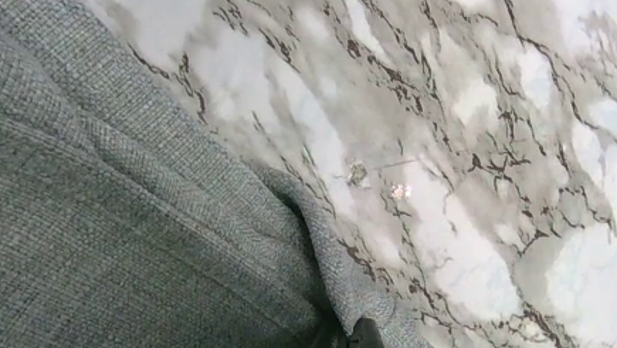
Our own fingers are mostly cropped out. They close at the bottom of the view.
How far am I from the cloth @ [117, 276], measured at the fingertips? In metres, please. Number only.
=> 0.060
